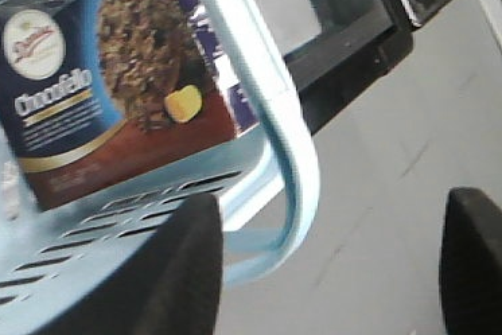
If the right side of the image is trimmed away right up to the gripper, is the cookies at (109, 70) removed?
=> no
If only the left half of the picture were blacked out, would the cookies at (109, 70) be mostly blacked out too?
=> yes
